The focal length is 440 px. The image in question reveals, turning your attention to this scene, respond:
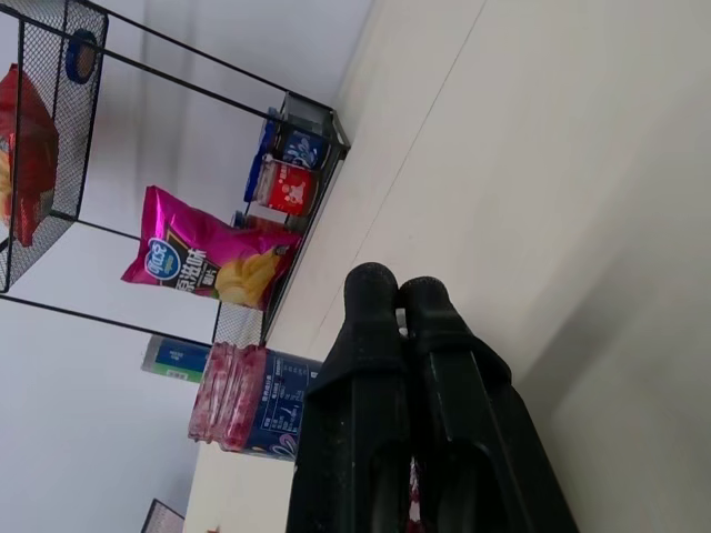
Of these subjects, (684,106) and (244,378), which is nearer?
(684,106)

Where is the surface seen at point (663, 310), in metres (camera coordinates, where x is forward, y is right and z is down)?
(0.098, 0.071, 0.010)

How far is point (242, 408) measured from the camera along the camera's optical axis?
0.728 feet

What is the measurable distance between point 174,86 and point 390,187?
442mm

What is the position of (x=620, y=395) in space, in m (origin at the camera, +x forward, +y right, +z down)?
(0.101, 0.063, 0.030)

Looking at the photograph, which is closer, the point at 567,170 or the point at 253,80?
the point at 567,170

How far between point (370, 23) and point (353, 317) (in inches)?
21.11

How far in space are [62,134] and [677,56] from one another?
588 mm

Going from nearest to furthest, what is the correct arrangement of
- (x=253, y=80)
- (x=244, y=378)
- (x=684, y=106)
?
(x=684, y=106) < (x=244, y=378) < (x=253, y=80)

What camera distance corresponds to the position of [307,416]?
0.064 meters

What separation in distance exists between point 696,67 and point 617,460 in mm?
99

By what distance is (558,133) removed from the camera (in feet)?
0.489

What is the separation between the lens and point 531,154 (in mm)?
159

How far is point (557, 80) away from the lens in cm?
15.8

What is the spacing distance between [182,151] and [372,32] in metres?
0.327

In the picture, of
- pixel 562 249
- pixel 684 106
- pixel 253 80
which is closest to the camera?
pixel 684 106

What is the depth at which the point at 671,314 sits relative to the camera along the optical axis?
9.6cm

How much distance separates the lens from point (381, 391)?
0.199 feet

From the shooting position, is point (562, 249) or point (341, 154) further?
point (341, 154)

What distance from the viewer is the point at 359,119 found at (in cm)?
44.3

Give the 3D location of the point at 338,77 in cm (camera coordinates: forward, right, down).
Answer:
(60.9, -1.6, -26.9)

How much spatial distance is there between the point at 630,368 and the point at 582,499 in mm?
33

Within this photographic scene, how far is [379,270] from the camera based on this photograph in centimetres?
9.7
